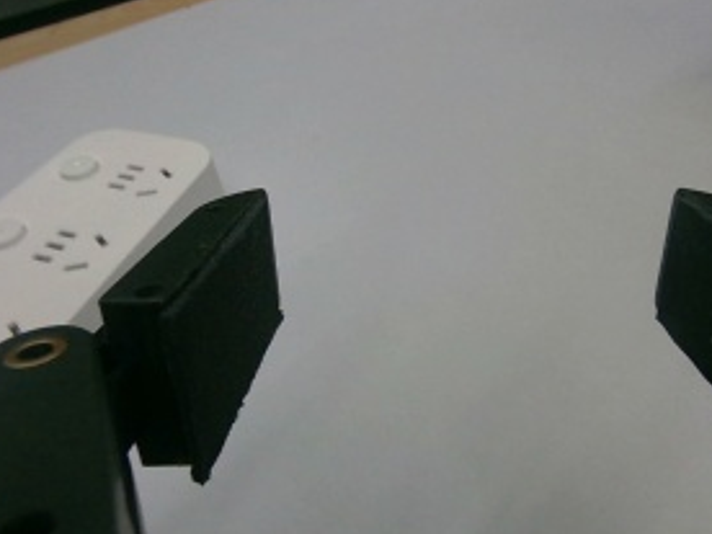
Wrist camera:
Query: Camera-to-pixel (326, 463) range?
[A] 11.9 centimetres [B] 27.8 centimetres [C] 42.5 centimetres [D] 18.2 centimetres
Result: D
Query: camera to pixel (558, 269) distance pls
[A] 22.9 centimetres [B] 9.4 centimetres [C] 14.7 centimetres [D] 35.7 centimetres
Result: A
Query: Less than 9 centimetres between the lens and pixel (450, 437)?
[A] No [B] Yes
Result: A
